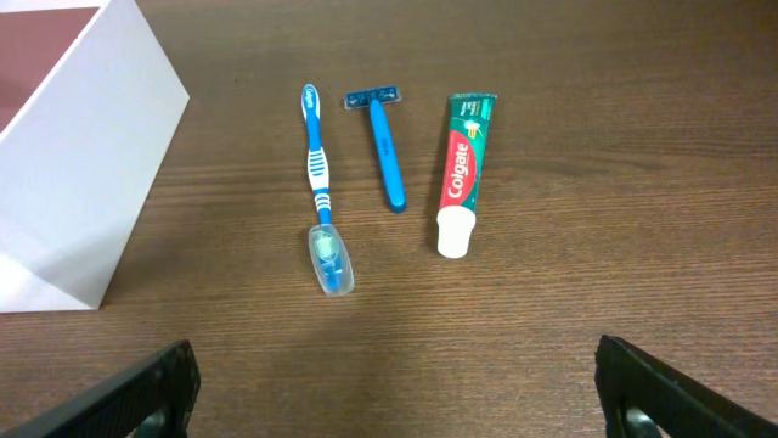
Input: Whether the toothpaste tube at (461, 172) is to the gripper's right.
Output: yes
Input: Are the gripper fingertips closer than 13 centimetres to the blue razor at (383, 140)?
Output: no
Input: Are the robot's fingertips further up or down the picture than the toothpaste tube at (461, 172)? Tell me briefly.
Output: In the picture, the robot's fingertips appear further down.
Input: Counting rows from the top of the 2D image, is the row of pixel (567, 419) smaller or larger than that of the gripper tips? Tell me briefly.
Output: The row number is larger for pixel (567, 419).
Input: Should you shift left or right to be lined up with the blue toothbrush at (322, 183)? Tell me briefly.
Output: To grasp the blue toothbrush at (322, 183), the jaws have to slide left.
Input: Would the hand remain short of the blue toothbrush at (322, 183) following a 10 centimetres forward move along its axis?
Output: yes
